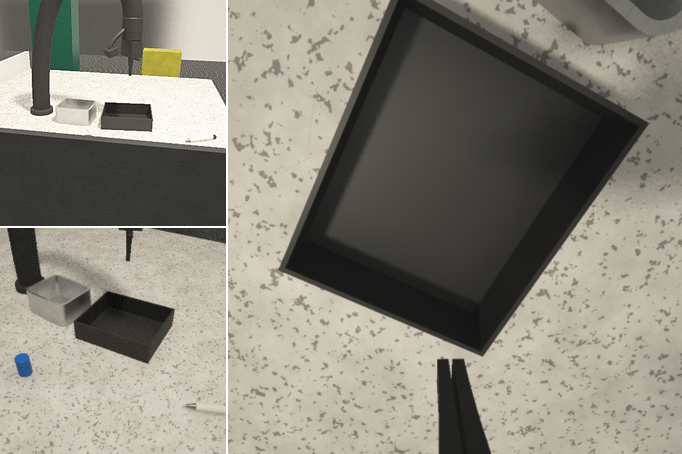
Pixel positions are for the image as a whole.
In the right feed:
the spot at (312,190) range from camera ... 21.1 cm
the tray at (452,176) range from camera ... 26.2 cm
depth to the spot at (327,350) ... 31.5 cm
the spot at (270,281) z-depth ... 28.5 cm
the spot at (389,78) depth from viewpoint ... 23.3 cm
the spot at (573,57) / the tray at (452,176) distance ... 10.8 cm
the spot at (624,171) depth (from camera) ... 27.6 cm
